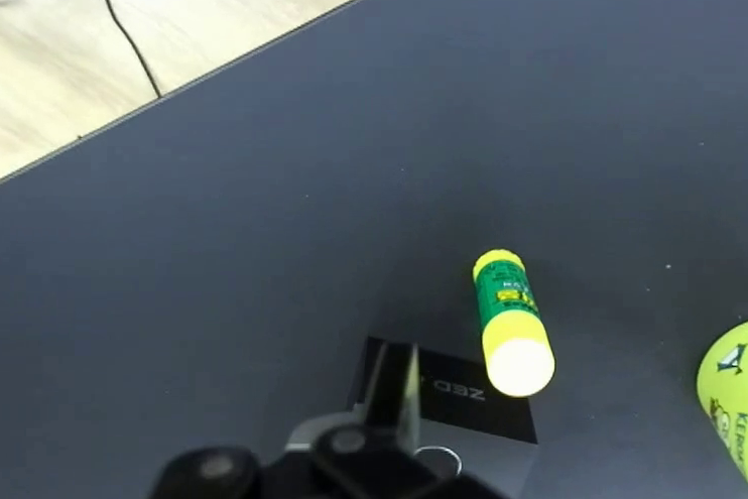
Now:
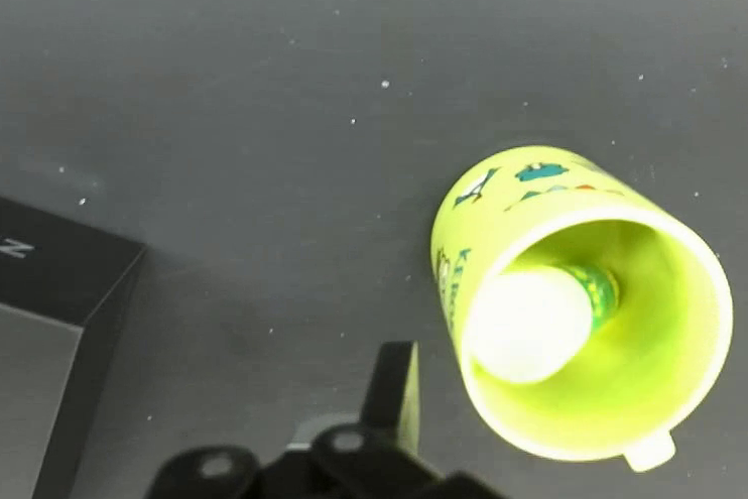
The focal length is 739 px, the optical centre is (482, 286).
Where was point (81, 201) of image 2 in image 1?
hidden
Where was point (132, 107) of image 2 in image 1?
hidden
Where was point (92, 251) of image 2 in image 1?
hidden
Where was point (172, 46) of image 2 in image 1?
[544, 262]
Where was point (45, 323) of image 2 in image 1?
[521, 443]
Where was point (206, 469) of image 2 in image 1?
on the gripper
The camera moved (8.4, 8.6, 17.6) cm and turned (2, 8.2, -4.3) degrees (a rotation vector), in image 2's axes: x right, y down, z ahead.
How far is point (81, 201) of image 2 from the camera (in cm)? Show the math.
Match in image 1: hidden, so can't triangulate
Depth ≈ 27.7 cm
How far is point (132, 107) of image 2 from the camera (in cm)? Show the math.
Match in image 1: hidden, so can't triangulate
Depth ≈ 26.8 cm
